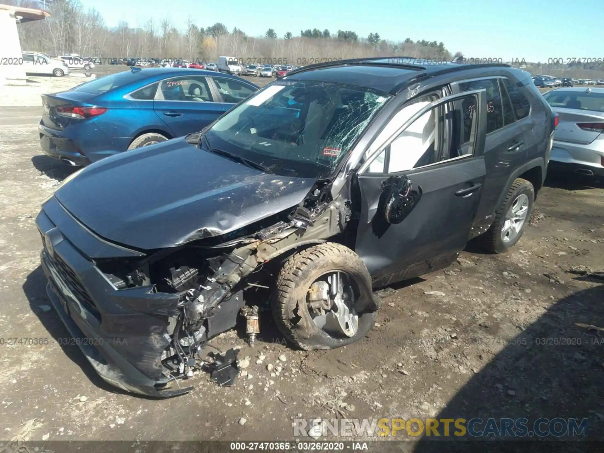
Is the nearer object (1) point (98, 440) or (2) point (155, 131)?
(1) point (98, 440)

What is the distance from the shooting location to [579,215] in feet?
21.1

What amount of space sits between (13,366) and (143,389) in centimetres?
108

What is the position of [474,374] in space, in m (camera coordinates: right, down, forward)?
(1.21, 1.04, 3.12)

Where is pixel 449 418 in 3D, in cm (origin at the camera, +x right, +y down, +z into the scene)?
(91, 118, 273)

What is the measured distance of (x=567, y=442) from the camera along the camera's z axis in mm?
2615

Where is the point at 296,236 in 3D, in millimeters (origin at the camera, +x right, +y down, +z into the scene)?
(-39, 64, 2969)

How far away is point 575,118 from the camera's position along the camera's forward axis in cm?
724

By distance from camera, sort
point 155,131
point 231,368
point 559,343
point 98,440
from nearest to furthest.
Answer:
1. point 98,440
2. point 231,368
3. point 559,343
4. point 155,131

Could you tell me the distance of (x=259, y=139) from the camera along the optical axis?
144 inches

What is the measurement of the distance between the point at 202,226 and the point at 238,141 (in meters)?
1.35

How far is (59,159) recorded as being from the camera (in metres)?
6.15

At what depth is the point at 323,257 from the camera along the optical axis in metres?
2.99

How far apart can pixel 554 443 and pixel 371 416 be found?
107 cm

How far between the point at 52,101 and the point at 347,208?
5139 mm

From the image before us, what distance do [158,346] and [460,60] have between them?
173 inches

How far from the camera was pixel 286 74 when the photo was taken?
4.40m

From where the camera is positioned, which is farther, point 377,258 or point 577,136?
point 577,136

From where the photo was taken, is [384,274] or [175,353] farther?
[384,274]

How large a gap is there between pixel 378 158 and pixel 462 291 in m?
1.76

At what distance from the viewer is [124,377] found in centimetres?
258

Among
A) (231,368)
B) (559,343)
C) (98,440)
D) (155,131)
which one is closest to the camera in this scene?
(98,440)

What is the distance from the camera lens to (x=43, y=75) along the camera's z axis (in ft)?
113
